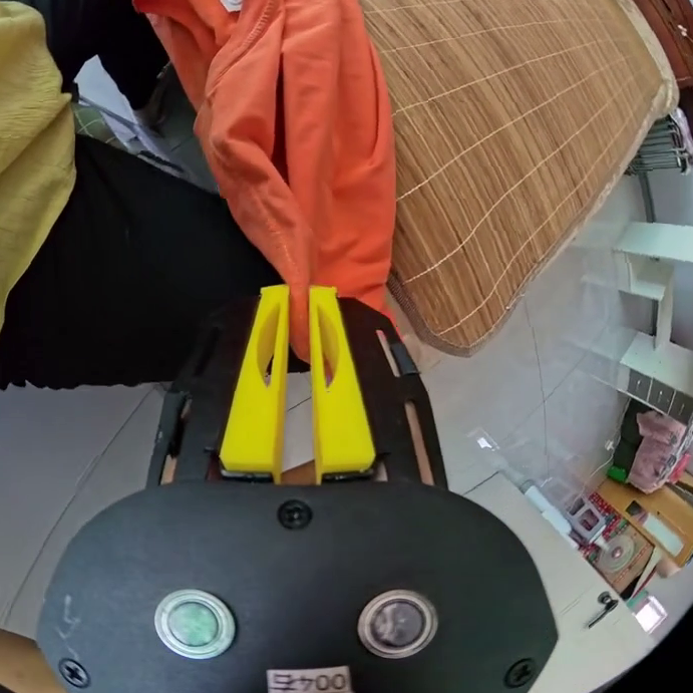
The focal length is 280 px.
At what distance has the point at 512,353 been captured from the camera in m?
1.290

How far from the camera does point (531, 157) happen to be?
318 millimetres

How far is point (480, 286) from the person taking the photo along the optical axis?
321mm

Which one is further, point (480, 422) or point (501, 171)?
point (480, 422)

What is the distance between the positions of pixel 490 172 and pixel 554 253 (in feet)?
0.578

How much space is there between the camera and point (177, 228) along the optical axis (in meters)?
0.215

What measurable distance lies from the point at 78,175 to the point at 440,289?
1.350 ft

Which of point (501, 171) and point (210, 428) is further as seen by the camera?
point (501, 171)

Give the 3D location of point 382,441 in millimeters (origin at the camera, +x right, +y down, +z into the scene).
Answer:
(10, 24, 70)

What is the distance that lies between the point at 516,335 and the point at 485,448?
64.4 cm

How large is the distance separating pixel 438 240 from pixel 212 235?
23.8 cm

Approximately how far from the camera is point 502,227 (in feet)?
1.063

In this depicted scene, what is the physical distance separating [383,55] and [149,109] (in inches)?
31.89

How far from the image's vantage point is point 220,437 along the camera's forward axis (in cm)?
6.4

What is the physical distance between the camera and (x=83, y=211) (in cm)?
16.4

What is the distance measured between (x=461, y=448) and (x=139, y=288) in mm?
1546

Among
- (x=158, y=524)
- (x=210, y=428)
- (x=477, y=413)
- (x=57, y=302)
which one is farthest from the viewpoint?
(x=477, y=413)

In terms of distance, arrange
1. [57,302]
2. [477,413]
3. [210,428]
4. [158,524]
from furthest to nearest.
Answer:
1. [477,413]
2. [57,302]
3. [210,428]
4. [158,524]

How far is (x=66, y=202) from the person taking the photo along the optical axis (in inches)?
5.84

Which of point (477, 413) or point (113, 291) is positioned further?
point (477, 413)

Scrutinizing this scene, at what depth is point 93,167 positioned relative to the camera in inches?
6.76

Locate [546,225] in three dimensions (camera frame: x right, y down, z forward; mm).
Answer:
(317, -170, 352)

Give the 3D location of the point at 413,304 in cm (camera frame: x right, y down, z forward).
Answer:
(7.4, -4.5, 30.3)
